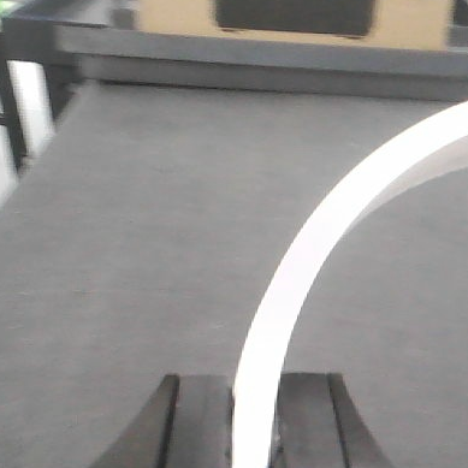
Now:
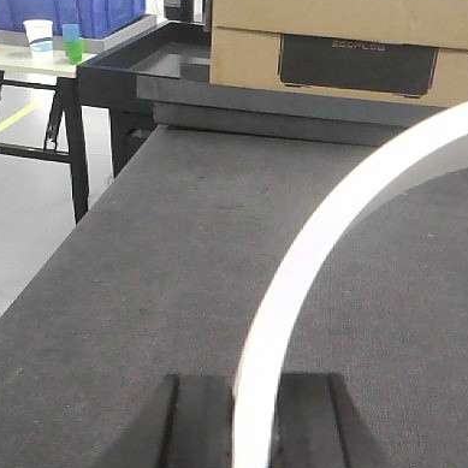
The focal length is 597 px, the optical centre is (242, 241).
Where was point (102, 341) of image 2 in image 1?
[35, 331]
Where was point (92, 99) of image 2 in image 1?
[18, 53]
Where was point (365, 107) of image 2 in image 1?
[308, 52]
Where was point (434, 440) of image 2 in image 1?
[394, 413]
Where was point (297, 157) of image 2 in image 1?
[240, 109]
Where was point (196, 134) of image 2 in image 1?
[130, 89]
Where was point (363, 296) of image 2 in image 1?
hidden
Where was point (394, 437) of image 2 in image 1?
hidden
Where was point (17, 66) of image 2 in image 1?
out of view
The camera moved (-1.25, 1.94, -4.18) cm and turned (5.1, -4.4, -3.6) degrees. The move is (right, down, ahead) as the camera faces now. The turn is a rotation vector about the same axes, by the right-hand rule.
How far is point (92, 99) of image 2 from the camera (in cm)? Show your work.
In image 1: (18, 53)
Lens distortion: small
With the camera's turn undone = (18, 53) rotated by (-5.1, 4.4, 3.6) degrees = (83, 102)
Parallax in x = 83 − 92 = -9 px, too small to triangulate
Depth by eye ≈ 145.2 cm
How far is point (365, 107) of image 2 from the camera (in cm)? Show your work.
In image 1: (308, 52)
Lens distortion: small
With the camera's turn undone = (308, 52) rotated by (-5.1, 4.4, 3.6) degrees = (363, 113)
Parallax in y = 113 − 107 = 6 px, too small to triangulate
Depth by eye ≈ 95.5 cm
